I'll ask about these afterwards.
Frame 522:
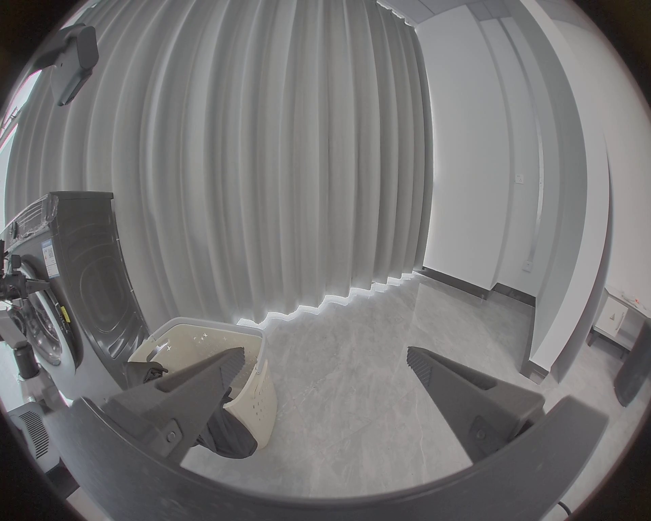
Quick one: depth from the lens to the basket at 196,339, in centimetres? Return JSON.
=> {"value_cm": 50.6}
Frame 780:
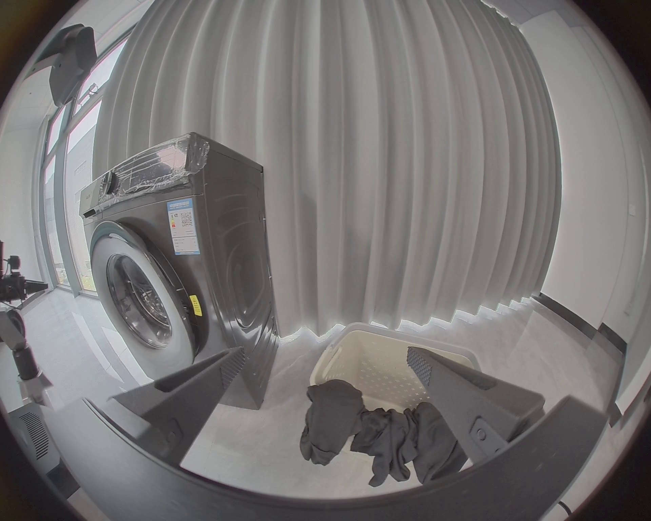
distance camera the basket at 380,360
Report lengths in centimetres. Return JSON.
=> {"value_cm": 49.5}
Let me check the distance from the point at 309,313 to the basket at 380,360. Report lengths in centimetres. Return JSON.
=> {"value_cm": 49.1}
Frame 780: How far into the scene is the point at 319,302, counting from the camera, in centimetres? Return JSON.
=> {"value_cm": 82.1}
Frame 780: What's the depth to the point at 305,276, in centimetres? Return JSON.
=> {"value_cm": 85.4}
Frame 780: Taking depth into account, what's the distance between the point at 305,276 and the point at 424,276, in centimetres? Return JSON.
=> {"value_cm": 62.1}
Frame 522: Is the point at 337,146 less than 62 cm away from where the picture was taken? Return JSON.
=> {"value": false}
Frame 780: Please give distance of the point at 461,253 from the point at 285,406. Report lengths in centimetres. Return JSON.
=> {"value_cm": 109.5}
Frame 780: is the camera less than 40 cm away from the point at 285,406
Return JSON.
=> {"value": false}
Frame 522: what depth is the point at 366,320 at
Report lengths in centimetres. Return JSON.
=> {"value_cm": 106.0}
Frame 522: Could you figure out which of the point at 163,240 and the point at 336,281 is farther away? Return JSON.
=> {"value": "point at 336,281"}
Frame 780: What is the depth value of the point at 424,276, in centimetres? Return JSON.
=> {"value_cm": 86.0}
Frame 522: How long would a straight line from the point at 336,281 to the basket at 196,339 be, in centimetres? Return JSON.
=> {"value_cm": 91.6}
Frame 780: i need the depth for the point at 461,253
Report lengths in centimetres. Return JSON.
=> {"value_cm": 80.8}
